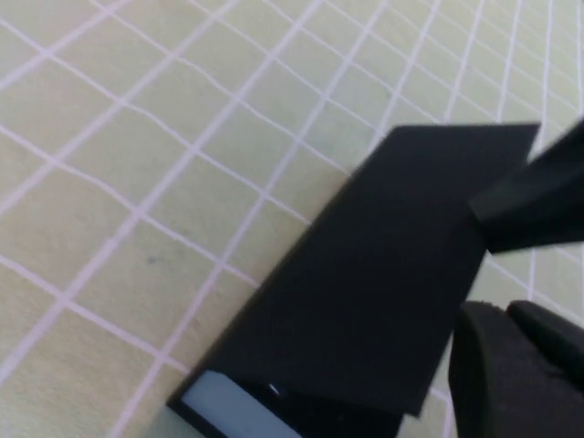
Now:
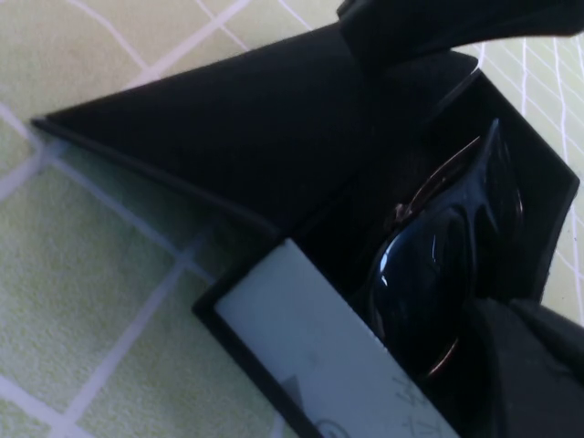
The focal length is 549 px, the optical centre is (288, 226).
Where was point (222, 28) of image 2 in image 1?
[194, 152]
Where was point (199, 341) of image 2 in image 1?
[178, 419]
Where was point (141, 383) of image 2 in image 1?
out of view
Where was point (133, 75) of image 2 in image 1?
[124, 218]
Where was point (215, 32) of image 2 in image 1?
[189, 157]
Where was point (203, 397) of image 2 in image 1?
out of view
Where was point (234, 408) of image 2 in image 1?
out of view
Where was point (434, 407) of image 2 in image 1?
out of view
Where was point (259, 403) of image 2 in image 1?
out of view
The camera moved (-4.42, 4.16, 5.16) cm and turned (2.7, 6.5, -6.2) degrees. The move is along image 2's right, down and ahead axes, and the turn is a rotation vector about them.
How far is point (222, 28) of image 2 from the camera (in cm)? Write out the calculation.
Same point in image 1: (194, 152)
Lens distortion: small
With the camera's turn undone = (194, 152) rotated by (-2.7, -6.5, 6.2) degrees = (137, 163)
Shift in y = 163 − 28 = 135 px
Pixels from centre = 163 − 226 = -63 px
Depth = (focal length × move down − pixels from centre × move ahead) / shift = (549 × 4.16 − (-63) × 5.16) / 135 = (2283.84 − (-325.08)) / 135 = 2608.92 / 135 = 19.3 cm
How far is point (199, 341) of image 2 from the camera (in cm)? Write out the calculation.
Same point in image 1: (178, 419)
Lens distortion: small
With the camera's turn undone = (178, 419) rotated by (-2.7, -6.5, 6.2) degrees = (86, 438)
Shift in x = 86 − 199 = -113 px
Pixels from centre = 86 − 288 = -202 px
Depth = (focal length × move right − pixels from centre × move ahead) / shift = (549 × (-4.42) − (-202) × 5.16) / (-113) = (-2426.58 − (-1042.32)) / (-113) = -1384.26 / (-113) = 12.3 cm
